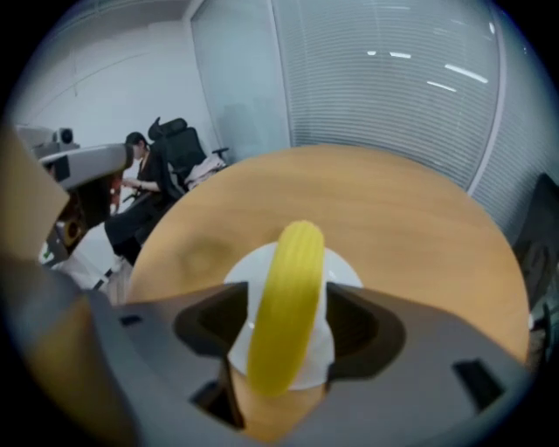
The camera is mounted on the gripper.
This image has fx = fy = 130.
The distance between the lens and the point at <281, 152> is 0.551 m.
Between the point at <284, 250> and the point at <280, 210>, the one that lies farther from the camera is the point at <280, 210>.
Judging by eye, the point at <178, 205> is 0.305 m from the camera.
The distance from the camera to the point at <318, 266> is 0.105 m.
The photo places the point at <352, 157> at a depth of 0.430 m.
